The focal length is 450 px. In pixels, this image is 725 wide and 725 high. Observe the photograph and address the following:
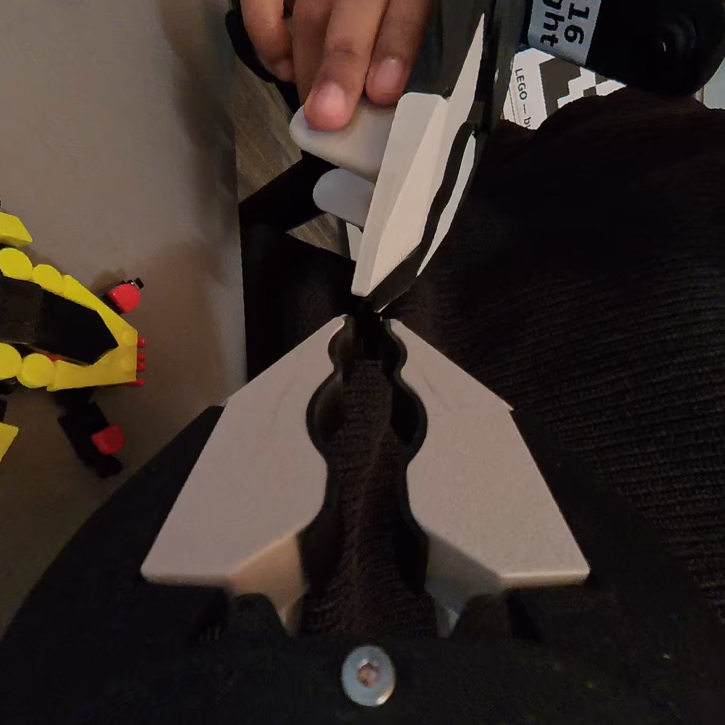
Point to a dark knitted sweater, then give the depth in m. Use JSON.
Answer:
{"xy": [625, 293], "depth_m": 0.220}

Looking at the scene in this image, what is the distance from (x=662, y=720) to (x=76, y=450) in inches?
5.57

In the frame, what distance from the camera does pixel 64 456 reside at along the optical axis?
130 mm

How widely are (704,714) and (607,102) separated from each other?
14.32 inches

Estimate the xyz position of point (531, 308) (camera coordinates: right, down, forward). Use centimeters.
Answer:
(9.1, -2.9, 24.0)

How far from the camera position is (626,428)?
0.637 ft

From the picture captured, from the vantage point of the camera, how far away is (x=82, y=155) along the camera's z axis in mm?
162

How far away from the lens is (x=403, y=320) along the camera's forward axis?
9.73 inches

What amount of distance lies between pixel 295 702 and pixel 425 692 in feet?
0.046

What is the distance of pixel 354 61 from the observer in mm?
157

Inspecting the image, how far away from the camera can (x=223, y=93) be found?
27.8 cm

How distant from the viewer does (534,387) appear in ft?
0.730

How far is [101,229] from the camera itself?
162 millimetres

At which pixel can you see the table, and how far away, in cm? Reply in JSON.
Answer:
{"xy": [39, 118], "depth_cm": 14.9}

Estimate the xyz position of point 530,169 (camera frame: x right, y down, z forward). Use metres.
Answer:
(0.111, -0.127, 0.296)
